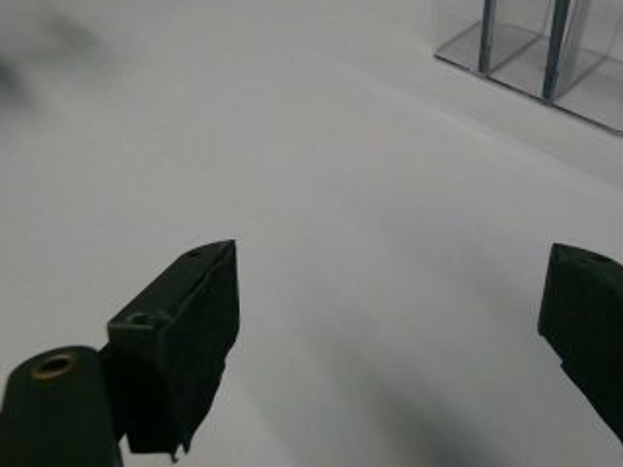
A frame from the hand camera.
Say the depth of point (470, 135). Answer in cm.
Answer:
21.0 cm from the camera.
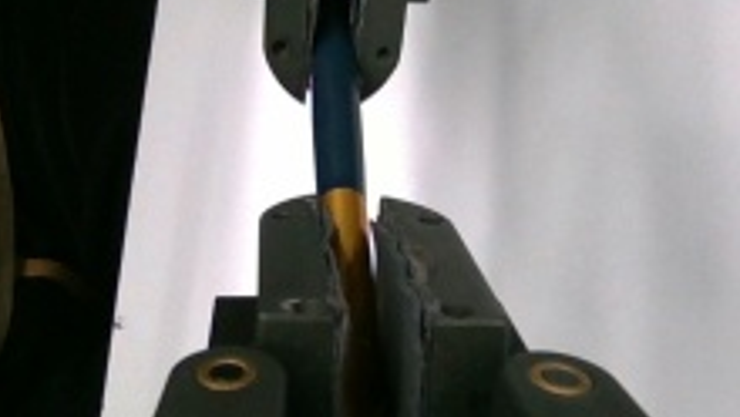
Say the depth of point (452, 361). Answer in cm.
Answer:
7.4 cm from the camera.
